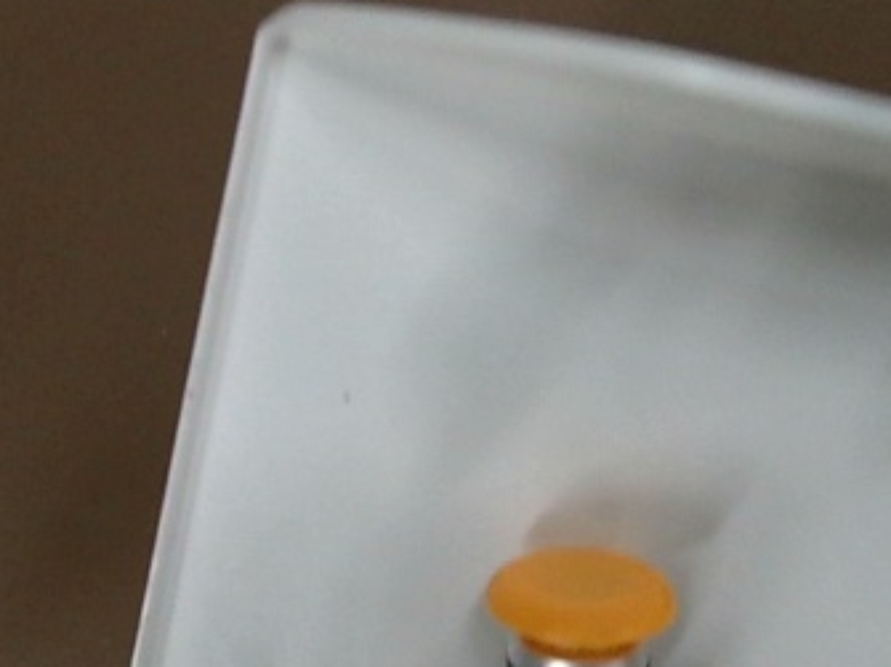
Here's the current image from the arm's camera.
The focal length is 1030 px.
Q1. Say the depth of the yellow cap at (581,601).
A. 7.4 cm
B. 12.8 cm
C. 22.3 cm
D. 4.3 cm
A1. C.

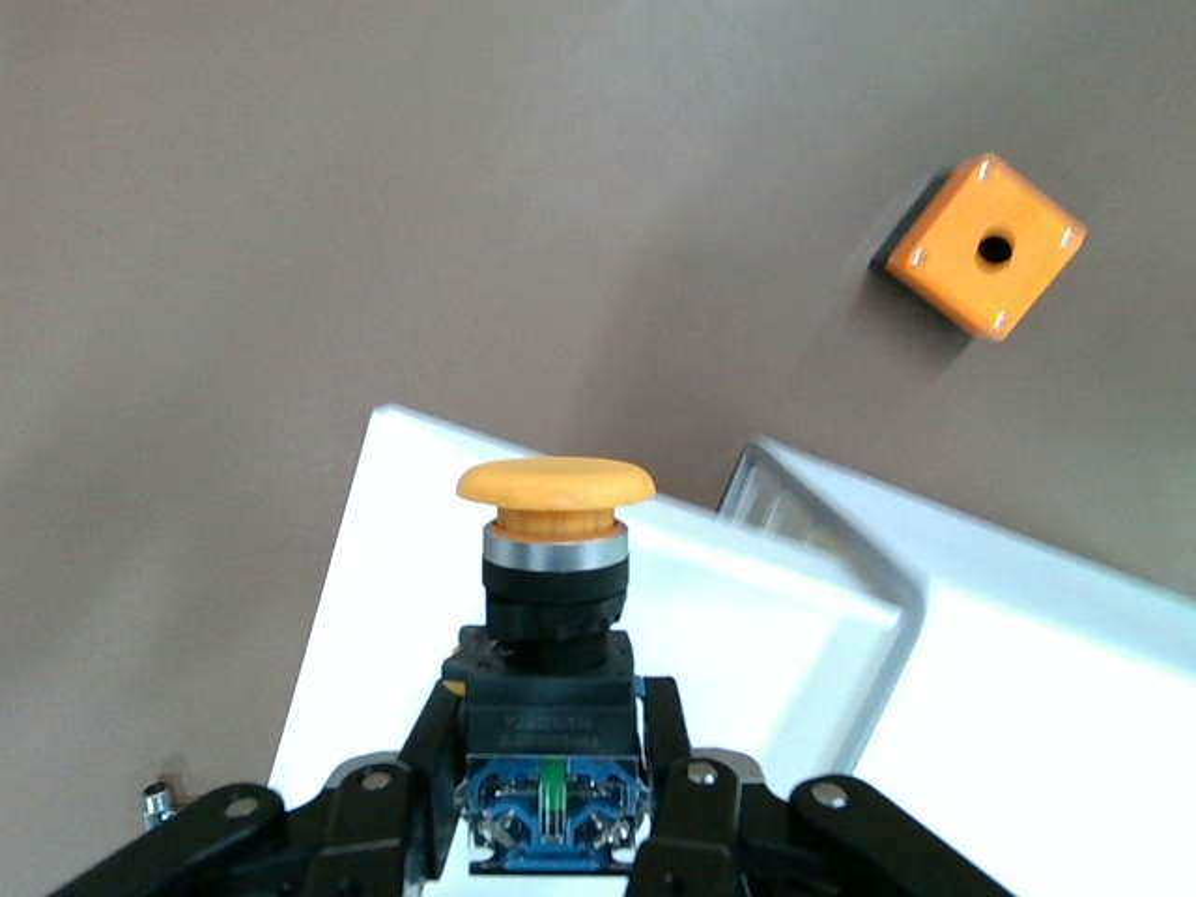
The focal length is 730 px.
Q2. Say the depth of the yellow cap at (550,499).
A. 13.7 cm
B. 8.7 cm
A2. A.

